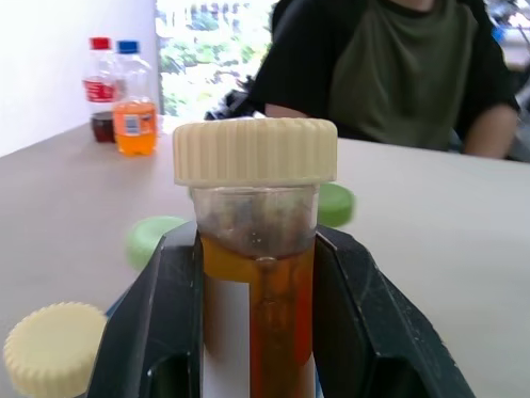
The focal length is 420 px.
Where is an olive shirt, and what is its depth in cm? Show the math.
Location: (410, 53)
Endpoints: (273, 38), (508, 71)
Size in pixels = sqrt((508 - 273)**2 + (71 - 38)**2) = 237 px
True size ~ 50.6 cm
Depth = focal length * true size / size in pixels = 420 * 50.6 / 237 = 89.7 cm
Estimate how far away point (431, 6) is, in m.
0.837
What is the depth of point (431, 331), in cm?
6.3
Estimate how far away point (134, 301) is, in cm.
7.1
